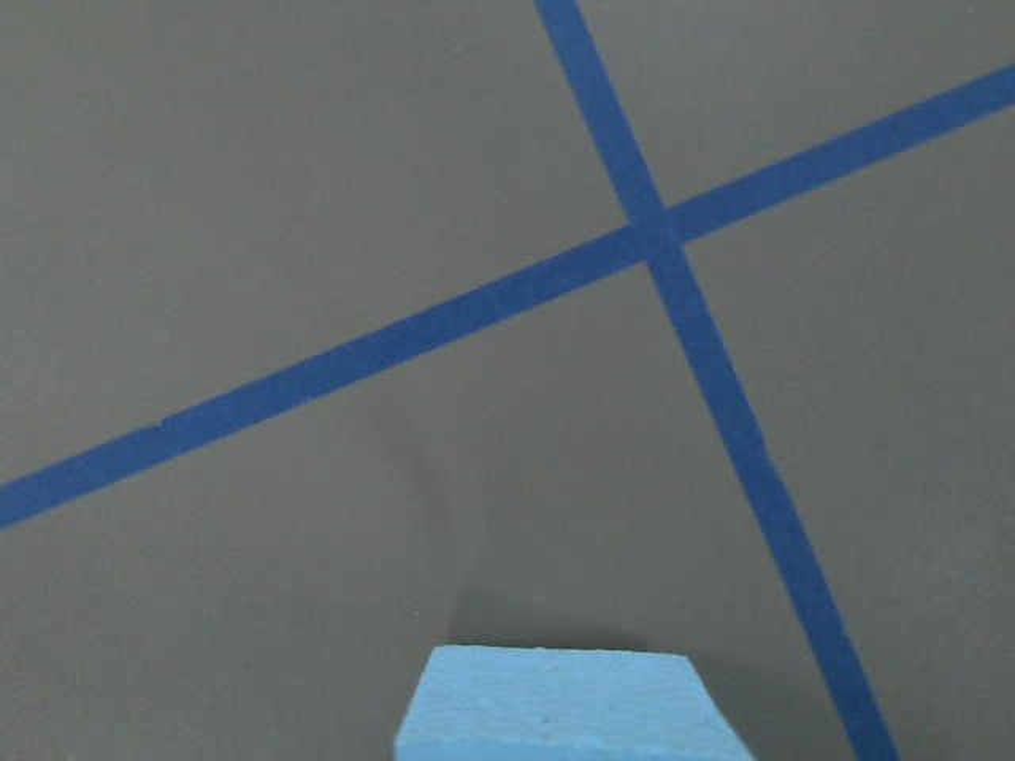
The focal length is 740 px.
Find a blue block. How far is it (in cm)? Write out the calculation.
Location: (487, 704)
Edges: (411, 703), (712, 703)
Apparent size = 712 - 411 = 301 px
True size ≈ 6.4 cm
Distance from the camera = focal length * true size / apparent size = 740 * 6.4 / 301 = 15.7 cm
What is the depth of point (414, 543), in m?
0.191
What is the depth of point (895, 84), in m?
0.202
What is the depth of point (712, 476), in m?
0.195
